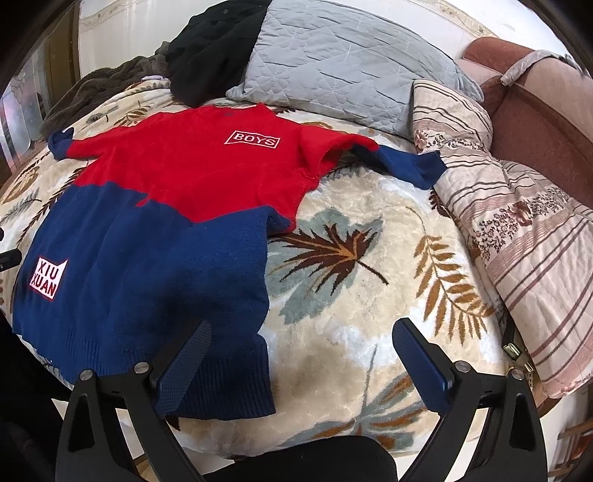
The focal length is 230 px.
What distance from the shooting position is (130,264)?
0.148m

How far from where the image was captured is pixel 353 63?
0.380 meters

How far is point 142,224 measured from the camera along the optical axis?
6.53 inches

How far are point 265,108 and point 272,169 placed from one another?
191 millimetres

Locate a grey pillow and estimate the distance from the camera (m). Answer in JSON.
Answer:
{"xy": [345, 71], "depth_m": 0.387}

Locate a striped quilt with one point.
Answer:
(519, 230)

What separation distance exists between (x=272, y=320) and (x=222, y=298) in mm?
50

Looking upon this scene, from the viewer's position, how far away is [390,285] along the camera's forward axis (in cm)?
20.5

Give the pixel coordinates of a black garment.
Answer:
(211, 45)

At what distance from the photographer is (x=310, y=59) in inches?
14.79

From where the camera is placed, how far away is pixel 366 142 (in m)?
0.265

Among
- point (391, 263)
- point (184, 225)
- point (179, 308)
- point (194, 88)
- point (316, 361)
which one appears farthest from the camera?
point (194, 88)

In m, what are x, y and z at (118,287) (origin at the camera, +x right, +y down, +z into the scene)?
(-0.146, 0.027, 0.138)

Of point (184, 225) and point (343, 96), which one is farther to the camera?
point (343, 96)

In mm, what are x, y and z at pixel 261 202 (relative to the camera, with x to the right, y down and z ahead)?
(-42, -54, 240)

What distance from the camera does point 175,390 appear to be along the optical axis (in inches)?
2.64

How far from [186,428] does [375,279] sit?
210 mm

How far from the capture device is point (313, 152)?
10.36 inches

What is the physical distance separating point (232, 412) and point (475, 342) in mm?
241

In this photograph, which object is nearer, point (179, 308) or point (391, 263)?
point (179, 308)
